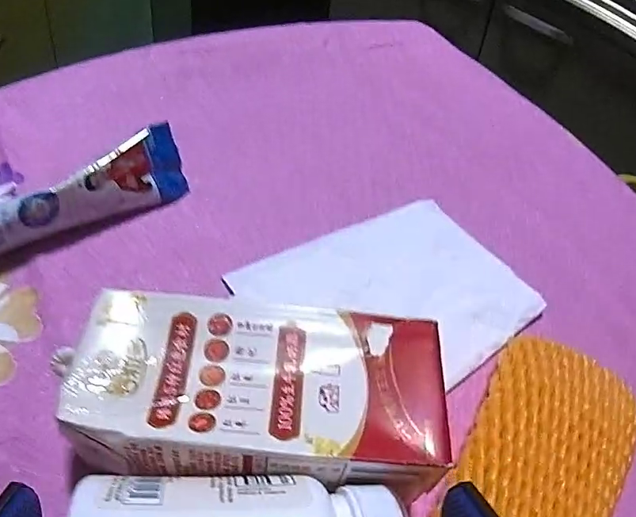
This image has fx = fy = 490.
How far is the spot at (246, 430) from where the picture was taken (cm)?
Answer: 12.3 centimetres
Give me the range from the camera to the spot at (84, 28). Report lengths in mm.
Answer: 1469 millimetres
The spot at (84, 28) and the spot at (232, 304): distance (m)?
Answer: 1.755 metres
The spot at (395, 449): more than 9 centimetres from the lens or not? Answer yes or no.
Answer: yes
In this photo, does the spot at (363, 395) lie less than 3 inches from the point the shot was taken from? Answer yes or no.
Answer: no
